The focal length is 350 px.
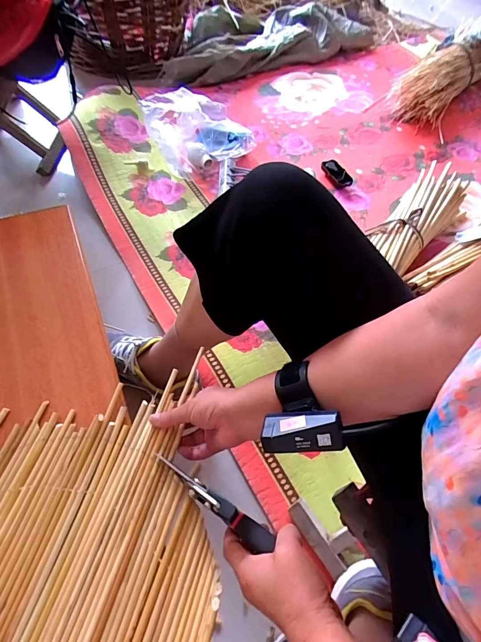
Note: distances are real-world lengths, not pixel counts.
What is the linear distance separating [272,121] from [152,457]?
1144 mm

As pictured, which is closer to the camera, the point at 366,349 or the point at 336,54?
the point at 366,349

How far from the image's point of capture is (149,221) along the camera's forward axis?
919 millimetres

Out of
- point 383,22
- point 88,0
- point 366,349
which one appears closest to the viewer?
point 366,349

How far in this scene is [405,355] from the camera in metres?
0.29

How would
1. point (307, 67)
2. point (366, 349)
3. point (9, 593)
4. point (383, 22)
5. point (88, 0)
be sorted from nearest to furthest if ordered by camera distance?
point (366, 349) → point (9, 593) → point (88, 0) → point (307, 67) → point (383, 22)

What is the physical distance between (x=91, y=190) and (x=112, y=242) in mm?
173

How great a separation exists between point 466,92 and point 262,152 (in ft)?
3.16

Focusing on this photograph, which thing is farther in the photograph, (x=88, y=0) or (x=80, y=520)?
(x=88, y=0)

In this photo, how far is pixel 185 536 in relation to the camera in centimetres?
38.1

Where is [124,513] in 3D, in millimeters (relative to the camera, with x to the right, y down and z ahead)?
(-126, 210, 387)

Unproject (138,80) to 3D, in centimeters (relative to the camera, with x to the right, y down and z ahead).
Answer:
(-33.3, -78.5, 116.0)

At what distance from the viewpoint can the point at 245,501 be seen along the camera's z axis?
0.61 meters

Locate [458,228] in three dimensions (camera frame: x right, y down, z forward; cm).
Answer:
(63.2, -26.9, 103.0)

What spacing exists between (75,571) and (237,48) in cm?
158.8

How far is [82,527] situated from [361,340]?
348mm

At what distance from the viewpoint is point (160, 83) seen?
3.957 feet

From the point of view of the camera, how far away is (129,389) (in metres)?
0.69

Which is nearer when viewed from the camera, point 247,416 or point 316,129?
point 247,416

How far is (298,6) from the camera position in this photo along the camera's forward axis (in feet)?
4.89

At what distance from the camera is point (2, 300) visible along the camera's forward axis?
1.692 ft

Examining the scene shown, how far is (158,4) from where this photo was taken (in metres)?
1.07

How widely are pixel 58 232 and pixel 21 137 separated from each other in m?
0.57
